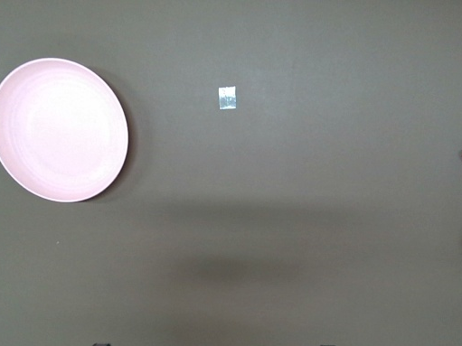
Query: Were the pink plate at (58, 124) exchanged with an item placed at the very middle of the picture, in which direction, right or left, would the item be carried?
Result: Left.
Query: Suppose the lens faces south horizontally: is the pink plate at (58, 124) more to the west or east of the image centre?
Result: East.
